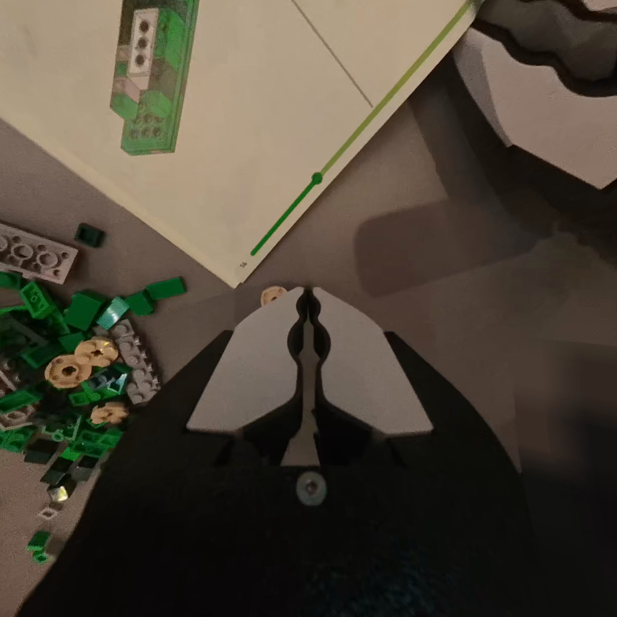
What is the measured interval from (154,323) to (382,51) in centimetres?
15.5

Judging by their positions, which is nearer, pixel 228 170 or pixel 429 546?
pixel 429 546

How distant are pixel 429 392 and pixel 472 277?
13.2cm

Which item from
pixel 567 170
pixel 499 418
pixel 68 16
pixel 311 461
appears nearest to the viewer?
pixel 68 16

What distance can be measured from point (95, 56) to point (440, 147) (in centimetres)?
15.3

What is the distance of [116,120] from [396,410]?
144 millimetres

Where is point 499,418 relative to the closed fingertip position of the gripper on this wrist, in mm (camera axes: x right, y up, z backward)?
(172, -108, -89)

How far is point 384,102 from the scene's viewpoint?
0.107 metres

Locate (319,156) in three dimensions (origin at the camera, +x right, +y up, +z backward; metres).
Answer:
(0.005, 0.069, -0.117)

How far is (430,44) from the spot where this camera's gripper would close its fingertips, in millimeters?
112

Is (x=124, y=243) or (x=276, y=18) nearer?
(x=276, y=18)

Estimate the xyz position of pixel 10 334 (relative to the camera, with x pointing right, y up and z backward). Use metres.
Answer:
(-0.129, -0.011, -0.112)

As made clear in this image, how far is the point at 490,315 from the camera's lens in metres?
0.187

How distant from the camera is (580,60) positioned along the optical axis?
0.455ft

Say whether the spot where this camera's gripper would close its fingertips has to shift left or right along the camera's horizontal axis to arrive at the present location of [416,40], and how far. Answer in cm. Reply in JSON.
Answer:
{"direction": "right", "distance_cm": 4.0}

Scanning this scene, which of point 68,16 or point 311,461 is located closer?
point 68,16

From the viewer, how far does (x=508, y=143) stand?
0.114 metres

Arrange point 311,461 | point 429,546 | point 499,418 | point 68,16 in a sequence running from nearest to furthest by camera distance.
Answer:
1. point 429,546
2. point 68,16
3. point 311,461
4. point 499,418

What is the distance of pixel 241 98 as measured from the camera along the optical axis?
0.106m

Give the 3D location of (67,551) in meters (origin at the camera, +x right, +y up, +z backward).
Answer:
(-0.042, -0.042, -0.045)

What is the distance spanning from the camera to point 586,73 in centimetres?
14.1

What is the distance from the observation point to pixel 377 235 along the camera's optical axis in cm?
14.6

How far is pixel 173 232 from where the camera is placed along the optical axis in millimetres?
120

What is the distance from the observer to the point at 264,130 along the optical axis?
4.40 inches

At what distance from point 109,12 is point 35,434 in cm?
19.1

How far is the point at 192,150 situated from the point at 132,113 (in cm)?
2.4

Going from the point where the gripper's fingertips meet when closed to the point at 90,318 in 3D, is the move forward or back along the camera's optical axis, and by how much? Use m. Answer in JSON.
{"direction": "back", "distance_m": 0.027}
